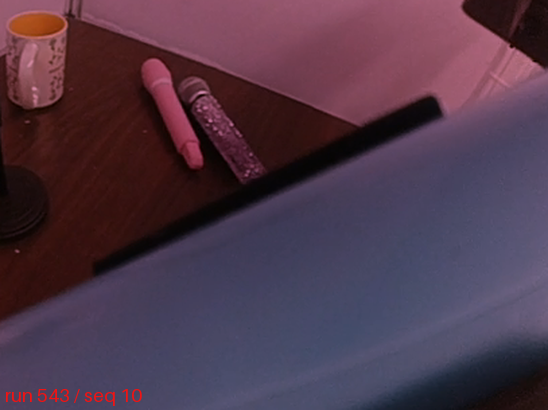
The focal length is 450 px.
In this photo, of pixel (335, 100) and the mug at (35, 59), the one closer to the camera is the mug at (35, 59).
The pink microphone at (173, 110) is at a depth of 25 in.
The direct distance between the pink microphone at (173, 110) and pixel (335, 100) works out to 14 in.
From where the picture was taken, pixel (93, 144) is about 23 in away.
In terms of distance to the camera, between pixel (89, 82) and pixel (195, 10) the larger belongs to pixel (195, 10).
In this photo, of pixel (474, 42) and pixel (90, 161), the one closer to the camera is pixel (90, 161).
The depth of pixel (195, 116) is 26 in.
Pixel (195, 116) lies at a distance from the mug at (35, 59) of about 10 in.
